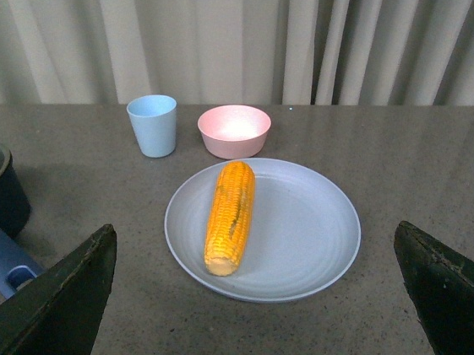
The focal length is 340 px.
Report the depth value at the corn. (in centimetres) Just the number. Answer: 36.7
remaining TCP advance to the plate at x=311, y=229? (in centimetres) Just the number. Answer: 23.3
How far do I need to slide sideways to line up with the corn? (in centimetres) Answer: left 0.4
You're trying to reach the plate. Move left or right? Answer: right
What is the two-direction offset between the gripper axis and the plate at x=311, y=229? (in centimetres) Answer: right 9.4, then down 21.2
